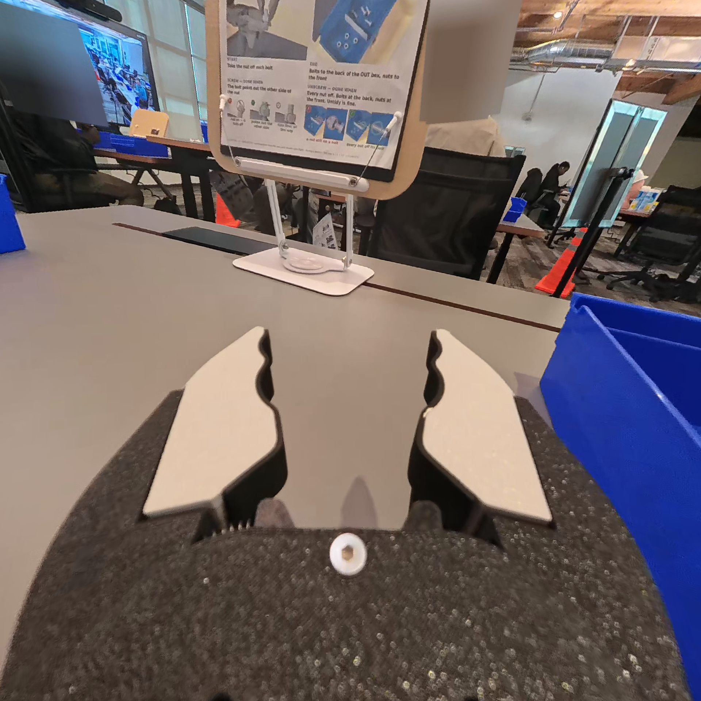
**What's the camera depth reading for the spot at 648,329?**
It's 11 in away.

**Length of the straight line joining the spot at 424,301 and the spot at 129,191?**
Straight line: 105 in.

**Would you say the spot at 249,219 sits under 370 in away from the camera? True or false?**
true

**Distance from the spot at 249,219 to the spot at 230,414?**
About 183 in, straight-line.

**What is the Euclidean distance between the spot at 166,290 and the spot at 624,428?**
Just about 19 in.

